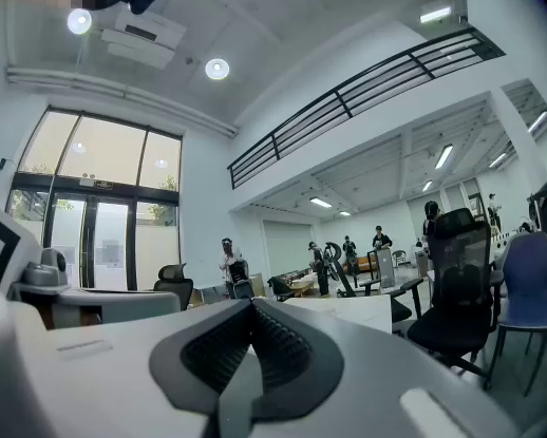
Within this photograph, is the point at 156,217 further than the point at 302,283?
No

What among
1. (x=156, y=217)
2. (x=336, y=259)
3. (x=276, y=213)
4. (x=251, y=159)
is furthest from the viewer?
(x=276, y=213)

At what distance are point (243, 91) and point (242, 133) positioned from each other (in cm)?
116.9

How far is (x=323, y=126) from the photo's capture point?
2.525 meters

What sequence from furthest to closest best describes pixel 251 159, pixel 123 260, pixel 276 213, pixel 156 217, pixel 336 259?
pixel 276 213 > pixel 251 159 > pixel 156 217 > pixel 123 260 > pixel 336 259

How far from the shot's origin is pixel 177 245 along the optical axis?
9.760 ft

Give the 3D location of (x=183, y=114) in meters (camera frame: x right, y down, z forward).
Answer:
(-2.170, -2.641, 3.165)

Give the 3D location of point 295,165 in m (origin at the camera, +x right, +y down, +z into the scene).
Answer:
(0.378, -0.915, 2.656)

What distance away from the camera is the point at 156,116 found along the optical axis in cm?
279.6

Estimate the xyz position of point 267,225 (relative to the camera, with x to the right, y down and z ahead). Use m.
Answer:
(-0.176, 0.197, 4.937)

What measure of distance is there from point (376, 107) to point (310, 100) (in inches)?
56.73

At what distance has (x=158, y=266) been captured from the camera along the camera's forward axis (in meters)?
2.561

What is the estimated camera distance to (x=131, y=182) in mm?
2500

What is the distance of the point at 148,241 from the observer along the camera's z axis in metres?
2.545

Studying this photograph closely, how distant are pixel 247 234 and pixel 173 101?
3809mm

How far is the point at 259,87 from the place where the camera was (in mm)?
3318

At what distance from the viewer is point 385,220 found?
4.996 metres

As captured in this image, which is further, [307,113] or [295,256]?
[295,256]

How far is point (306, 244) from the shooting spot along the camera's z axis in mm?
6239

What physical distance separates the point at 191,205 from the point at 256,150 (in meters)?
1.980

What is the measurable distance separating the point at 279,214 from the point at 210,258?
2.843m

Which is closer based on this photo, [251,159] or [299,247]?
[251,159]

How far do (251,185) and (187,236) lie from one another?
172.4 cm
